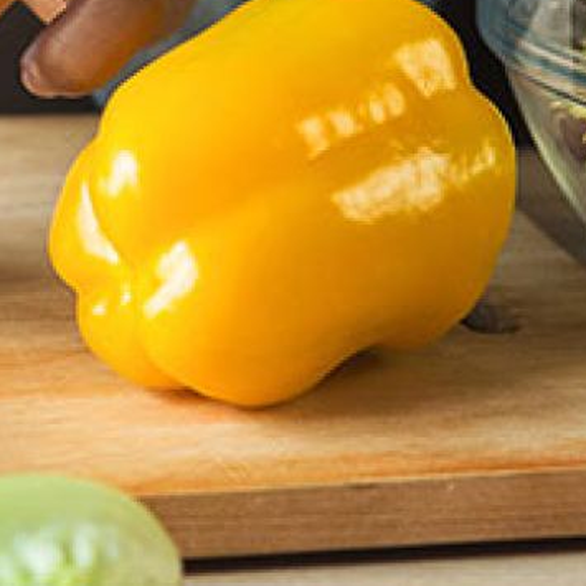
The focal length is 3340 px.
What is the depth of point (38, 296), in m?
0.763
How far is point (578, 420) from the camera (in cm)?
69.5
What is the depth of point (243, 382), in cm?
69.0
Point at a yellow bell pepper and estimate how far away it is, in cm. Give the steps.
Position in the image: (284, 195)
Opposite edges: (80, 317), (472, 89)
Size in pixels = √((472 − 80)² + (317 − 89)²) = 453 px
Physical size ≈ 9.5 cm
Depth = focal length × physical size ÷ size in pixels = 3340 × 9.5 ÷ 453 = 70.0 cm
